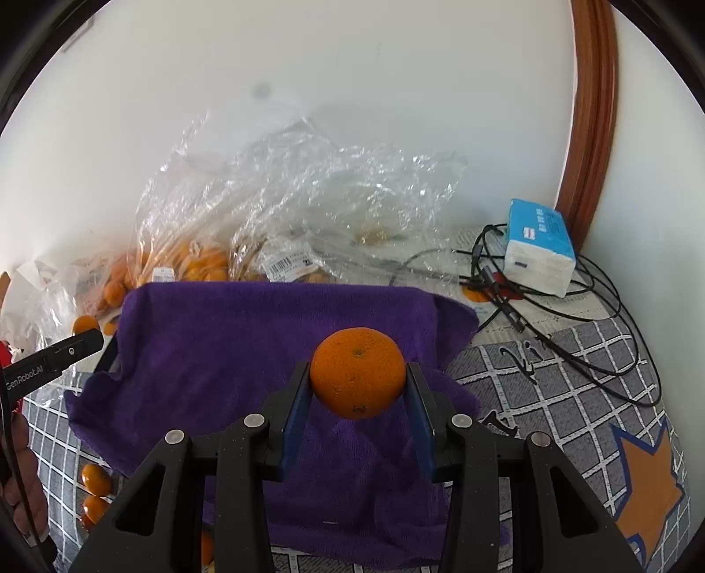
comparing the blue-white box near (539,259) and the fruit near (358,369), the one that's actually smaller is the fruit.
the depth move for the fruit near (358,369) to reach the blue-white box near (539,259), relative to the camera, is farther
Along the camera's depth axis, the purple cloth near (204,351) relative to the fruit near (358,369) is farther.
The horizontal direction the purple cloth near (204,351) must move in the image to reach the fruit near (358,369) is right.
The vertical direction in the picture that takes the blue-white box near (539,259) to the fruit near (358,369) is down.
